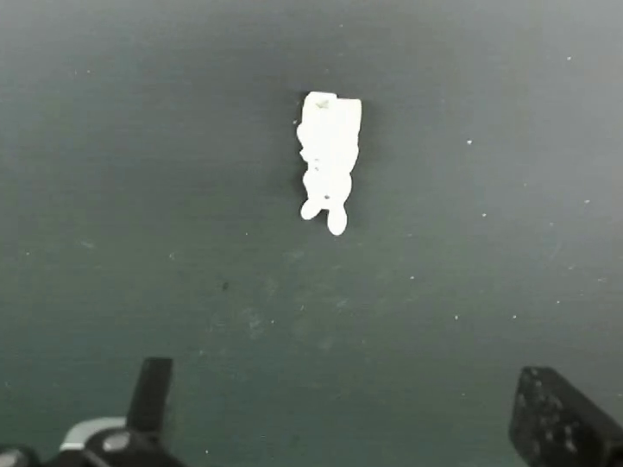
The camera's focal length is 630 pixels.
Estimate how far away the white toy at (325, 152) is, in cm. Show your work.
Real size ≈ 7.9 cm
Opposite edges: (321, 211), (331, 93)
Apparent size = √((331 - 321)² + (211 - 93)²) = 118 px
Depth = focal length × real size / apparent size = 630 × 7.9 / 118 = 42.2 cm
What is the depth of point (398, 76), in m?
0.418
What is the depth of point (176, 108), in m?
0.444
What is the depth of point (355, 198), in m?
0.471
